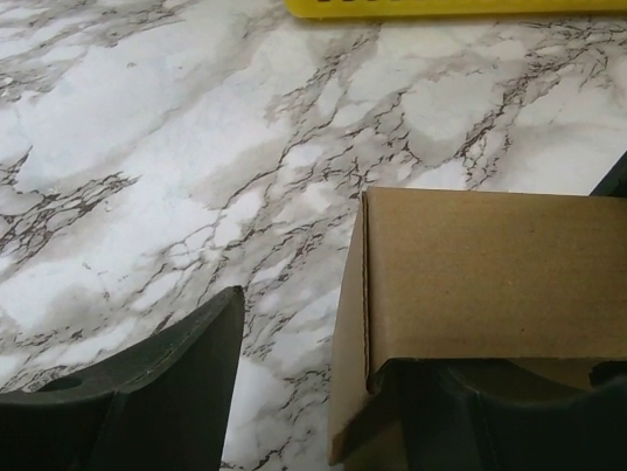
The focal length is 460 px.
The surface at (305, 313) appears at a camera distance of 19 cm.
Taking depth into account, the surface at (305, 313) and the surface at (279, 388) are 3 cm apart.
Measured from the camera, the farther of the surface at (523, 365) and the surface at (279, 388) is the surface at (279, 388).
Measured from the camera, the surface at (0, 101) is 25 cm away.
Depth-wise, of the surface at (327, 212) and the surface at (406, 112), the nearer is the surface at (327, 212).
